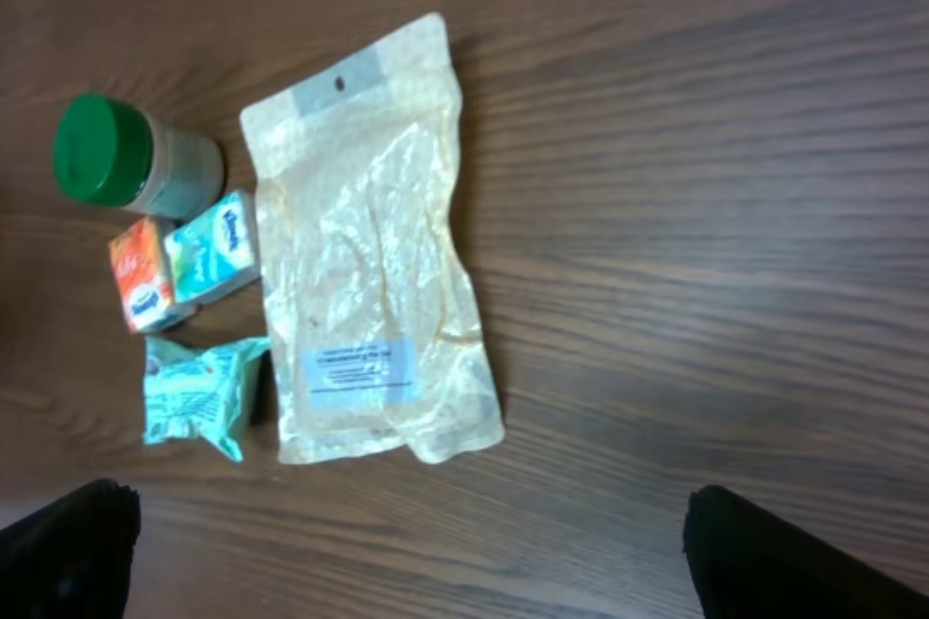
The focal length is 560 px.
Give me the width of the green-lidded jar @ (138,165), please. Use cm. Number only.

5.8

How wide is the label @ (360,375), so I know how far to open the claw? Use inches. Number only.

1.2

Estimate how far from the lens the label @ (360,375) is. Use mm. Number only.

297

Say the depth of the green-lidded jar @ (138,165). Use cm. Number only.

33.4

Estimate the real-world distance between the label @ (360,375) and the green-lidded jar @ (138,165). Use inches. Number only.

7.4

